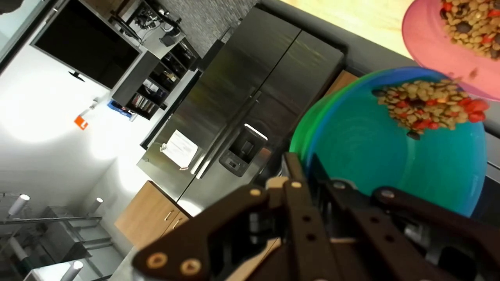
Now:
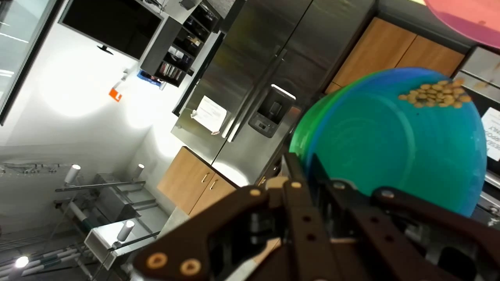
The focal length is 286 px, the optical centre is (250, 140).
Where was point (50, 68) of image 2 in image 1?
[12, 90]
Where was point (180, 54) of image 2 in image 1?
[155, 88]
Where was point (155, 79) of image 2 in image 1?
[126, 110]
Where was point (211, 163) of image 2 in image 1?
[177, 200]
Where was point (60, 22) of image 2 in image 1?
[32, 44]
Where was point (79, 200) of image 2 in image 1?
[21, 235]
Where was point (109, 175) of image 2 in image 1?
[62, 208]
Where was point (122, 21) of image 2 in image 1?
[99, 51]
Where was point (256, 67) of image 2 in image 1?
[230, 106]
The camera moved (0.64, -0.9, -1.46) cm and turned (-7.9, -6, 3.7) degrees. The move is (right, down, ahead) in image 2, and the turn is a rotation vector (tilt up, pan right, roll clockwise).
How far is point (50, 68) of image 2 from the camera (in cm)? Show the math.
Same point in image 1: (12, 90)
Lens distortion: small
Corrected for the turn = (12, 90) rotated by (7.9, 6, -3.7) degrees = (49, 68)
Shift in x = 49 - 50 = -1 px, too small to triangulate
Depth by eye ~ 295.8 cm
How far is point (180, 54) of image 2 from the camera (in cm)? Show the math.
Same point in image 1: (155, 88)
Lens distortion: small
Corrected for the turn = (155, 88) rotated by (7.9, 6, -3.7) degrees = (180, 54)
Shift in x = 180 - 180 = 0 px, too small to triangulate
Depth by eye ~ 400.8 cm
